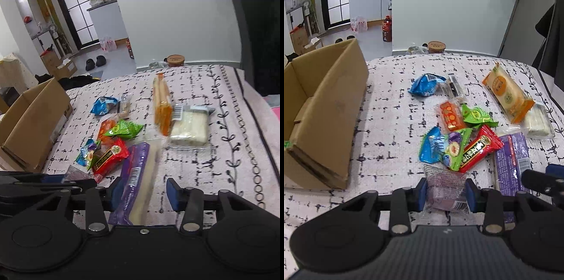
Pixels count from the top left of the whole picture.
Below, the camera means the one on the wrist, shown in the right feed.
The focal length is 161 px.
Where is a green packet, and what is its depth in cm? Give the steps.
Pixel: (477, 116)
Edge pixels: (462, 114), (498, 123)
Size in the image = sqrt((498 - 462)^2 + (123 - 114)^2) = 37 px
Physical size: about 4.7 cm
Depth = focal length * physical size / size in the image = 161 * 4.7 / 37 = 20.5 cm
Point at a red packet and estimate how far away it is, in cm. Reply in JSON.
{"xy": [480, 148], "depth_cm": 18.0}
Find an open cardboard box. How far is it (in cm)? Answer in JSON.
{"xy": [328, 112], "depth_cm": 12.2}
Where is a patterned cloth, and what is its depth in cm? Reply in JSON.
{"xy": [397, 112], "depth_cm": 22.6}
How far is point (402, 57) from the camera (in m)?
0.31
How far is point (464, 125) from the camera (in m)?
0.19
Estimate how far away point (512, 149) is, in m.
0.18
